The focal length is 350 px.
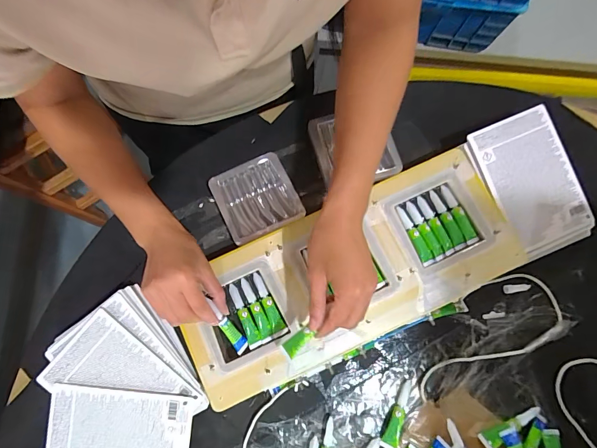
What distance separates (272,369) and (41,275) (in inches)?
43.93

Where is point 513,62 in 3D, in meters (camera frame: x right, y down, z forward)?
(0.526, -0.400, 0.940)

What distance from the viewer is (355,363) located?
1.536 ft

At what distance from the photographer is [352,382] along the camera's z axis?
464 mm

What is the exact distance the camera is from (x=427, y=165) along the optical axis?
0.49 metres

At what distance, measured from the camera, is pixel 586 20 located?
896 mm

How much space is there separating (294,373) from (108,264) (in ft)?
0.94

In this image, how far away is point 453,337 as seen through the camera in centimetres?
47.8

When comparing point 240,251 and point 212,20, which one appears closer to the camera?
point 212,20

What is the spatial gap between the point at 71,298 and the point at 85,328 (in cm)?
6.7

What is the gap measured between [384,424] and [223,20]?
475mm

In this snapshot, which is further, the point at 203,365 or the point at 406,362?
the point at 406,362

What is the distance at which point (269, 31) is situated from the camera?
30.7 centimetres

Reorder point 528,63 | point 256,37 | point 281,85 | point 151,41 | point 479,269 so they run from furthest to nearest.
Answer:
point 528,63
point 281,85
point 479,269
point 256,37
point 151,41

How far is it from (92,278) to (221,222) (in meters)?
0.19

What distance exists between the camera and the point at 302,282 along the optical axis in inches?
17.47

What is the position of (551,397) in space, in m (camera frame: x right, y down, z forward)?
(0.308, 0.214, 0.473)

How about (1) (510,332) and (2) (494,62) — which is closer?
(1) (510,332)

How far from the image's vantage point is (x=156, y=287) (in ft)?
1.20

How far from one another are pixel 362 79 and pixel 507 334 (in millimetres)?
373

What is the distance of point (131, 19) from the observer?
25.2 centimetres

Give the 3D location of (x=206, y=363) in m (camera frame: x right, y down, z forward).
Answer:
(-0.113, 0.168, 0.414)

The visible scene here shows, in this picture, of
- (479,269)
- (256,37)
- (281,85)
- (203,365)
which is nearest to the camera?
(256,37)
